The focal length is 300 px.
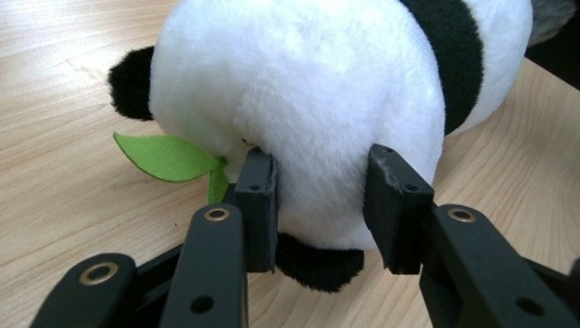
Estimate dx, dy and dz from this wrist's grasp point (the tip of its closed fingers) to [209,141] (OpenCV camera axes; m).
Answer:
(-0.040, -0.011, 0.001)

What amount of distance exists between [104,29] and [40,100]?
3.30 inches

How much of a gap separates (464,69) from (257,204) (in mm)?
119

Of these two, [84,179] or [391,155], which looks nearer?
[391,155]

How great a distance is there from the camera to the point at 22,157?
15.2 cm

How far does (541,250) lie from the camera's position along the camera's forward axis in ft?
0.682

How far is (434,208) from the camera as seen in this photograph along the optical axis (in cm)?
7.4

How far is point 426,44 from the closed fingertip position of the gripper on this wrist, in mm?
65

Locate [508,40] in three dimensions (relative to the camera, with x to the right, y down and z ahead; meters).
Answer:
(0.108, -0.062, 0.146)

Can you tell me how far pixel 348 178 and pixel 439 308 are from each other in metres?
0.044

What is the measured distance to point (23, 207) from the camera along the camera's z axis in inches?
5.47

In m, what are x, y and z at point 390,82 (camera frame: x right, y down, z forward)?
(0.037, -0.030, 0.108)

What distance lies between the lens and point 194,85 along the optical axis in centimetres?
10.1

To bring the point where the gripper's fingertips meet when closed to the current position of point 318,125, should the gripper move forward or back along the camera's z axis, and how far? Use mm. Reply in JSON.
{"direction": "back", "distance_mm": 20}

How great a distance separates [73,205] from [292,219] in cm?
11.5

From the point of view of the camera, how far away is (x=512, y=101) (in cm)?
33.0

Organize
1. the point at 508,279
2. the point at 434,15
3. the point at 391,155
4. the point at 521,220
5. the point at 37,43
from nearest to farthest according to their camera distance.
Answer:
1. the point at 508,279
2. the point at 391,155
3. the point at 434,15
4. the point at 37,43
5. the point at 521,220

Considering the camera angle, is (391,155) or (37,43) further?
(37,43)

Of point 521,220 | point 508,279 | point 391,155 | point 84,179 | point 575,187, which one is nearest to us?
point 508,279

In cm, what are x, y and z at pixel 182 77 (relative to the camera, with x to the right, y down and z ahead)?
(-3.7, -3.0, 10.2)

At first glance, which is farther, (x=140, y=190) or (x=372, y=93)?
(x=140, y=190)

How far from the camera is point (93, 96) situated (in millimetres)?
187

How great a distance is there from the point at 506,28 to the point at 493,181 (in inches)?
5.46

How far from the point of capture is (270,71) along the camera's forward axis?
0.315 ft

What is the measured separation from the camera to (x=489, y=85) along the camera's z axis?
151 millimetres

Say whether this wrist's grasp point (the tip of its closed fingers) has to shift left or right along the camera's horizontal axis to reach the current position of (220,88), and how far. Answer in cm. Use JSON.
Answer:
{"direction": "left", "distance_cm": 3.3}

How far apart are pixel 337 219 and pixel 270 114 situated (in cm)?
4.2
